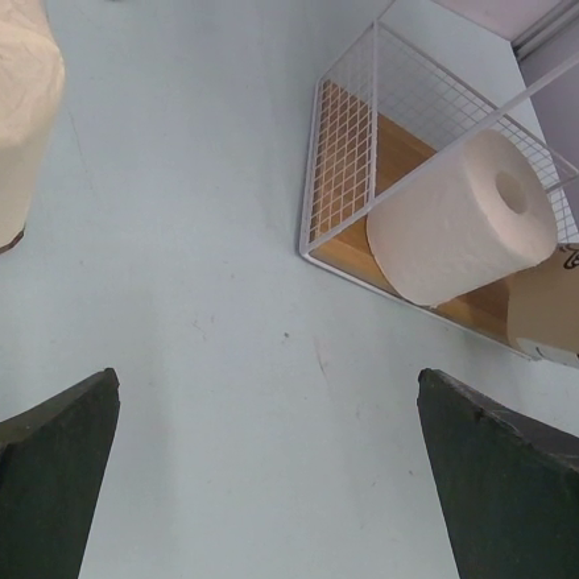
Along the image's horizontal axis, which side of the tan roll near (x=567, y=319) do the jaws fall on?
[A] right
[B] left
[B] left
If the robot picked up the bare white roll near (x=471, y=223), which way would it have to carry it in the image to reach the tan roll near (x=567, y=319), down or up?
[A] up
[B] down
[B] down
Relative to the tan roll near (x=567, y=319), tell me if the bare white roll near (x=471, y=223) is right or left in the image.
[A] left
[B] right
[A] left
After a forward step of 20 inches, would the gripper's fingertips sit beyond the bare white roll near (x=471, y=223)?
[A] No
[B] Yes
[B] Yes
